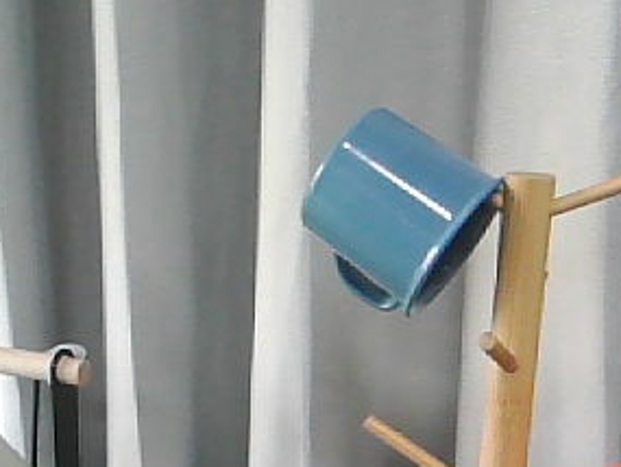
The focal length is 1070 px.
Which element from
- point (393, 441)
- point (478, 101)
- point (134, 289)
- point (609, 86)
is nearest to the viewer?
point (393, 441)

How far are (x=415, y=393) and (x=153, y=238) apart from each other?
196 millimetres

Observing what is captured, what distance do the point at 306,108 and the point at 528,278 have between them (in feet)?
0.659

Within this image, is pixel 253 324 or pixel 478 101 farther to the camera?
pixel 253 324

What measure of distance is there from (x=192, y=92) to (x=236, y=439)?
0.761ft

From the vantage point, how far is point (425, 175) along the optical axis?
46.8 centimetres

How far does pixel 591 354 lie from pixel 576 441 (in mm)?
55

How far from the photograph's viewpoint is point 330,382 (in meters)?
0.677

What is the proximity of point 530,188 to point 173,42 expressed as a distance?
0.289 meters

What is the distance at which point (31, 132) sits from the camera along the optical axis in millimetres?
711

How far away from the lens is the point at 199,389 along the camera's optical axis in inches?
28.64

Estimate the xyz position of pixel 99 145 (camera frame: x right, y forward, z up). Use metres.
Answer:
(-0.131, 0.690, 0.054)

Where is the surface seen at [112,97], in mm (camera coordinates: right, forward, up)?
(-118, 667, 81)

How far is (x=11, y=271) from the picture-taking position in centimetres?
72.0

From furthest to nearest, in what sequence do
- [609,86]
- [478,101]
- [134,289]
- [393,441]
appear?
1. [134,289]
2. [478,101]
3. [609,86]
4. [393,441]

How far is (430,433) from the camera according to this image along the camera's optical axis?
0.695 m

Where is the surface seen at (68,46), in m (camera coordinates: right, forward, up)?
(-0.150, 0.703, 0.115)

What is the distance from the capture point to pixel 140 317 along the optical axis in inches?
27.58

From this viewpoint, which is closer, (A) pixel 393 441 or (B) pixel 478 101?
(A) pixel 393 441

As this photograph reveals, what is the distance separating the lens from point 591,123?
1.884 ft

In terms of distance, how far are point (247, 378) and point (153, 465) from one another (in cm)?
8.7

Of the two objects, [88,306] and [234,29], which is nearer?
[234,29]

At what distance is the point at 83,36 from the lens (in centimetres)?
69.5
